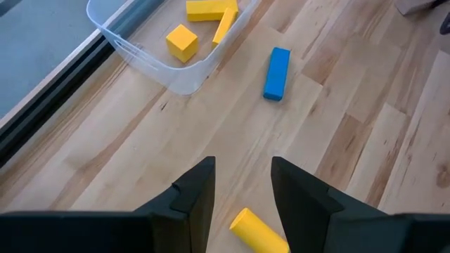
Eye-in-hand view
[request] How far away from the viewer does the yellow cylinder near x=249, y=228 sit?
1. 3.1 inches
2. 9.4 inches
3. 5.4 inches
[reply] 2
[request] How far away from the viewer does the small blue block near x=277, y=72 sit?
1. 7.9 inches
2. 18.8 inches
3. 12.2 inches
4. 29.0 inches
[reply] 3
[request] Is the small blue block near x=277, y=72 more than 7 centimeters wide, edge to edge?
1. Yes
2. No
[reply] 2
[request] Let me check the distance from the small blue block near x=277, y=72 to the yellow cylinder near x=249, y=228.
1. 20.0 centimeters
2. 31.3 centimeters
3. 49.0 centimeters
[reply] 1
